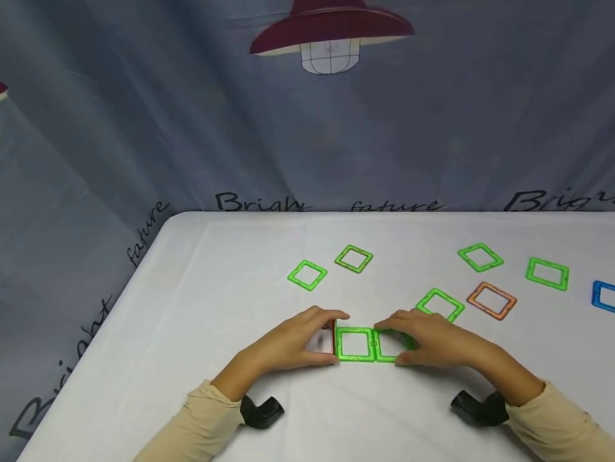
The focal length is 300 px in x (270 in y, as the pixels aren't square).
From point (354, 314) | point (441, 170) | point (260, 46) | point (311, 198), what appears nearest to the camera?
point (260, 46)

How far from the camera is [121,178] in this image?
1.826 ft

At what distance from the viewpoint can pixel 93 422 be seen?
1.365 ft

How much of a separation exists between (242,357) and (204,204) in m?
0.419

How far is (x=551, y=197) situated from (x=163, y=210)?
32.21 inches

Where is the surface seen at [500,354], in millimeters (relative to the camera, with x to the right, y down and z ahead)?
(213, 151, 343)

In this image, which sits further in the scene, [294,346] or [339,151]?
[339,151]

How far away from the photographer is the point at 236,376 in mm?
371

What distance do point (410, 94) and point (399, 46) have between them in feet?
0.246

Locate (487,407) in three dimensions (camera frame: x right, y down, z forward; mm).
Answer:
(209, 228, 359)

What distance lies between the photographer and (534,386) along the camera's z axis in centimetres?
31.2

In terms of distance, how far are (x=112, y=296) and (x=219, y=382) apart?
1.043 feet

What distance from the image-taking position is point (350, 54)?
403mm

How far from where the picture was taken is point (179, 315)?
512 millimetres

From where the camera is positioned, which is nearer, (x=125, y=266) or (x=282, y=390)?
(x=282, y=390)

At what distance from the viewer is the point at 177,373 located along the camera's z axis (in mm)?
444

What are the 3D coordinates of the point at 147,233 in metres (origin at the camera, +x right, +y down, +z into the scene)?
(-0.353, 0.007, 0.661)

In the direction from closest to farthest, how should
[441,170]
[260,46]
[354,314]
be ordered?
[260,46] → [354,314] → [441,170]

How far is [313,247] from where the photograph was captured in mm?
598

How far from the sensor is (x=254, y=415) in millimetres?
367

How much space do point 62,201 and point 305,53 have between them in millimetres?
425

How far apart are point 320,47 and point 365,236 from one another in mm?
363
